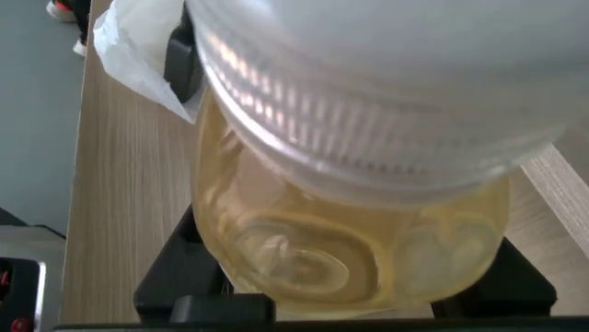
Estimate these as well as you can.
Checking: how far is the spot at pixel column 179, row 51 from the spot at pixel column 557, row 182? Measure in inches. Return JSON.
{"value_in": 15.7}
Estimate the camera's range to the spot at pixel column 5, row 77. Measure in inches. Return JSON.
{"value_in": 43.1}
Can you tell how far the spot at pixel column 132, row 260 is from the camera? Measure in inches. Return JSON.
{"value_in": 11.8}
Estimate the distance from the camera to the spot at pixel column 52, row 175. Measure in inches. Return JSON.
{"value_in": 38.5}
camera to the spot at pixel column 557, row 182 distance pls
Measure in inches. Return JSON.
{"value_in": 8.1}
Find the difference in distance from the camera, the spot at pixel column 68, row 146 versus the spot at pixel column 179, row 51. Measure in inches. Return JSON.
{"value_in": 26.7}
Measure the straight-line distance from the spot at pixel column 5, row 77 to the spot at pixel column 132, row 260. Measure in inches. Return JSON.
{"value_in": 50.3}
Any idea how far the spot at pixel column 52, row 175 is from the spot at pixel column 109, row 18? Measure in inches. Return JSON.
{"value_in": 35.0}
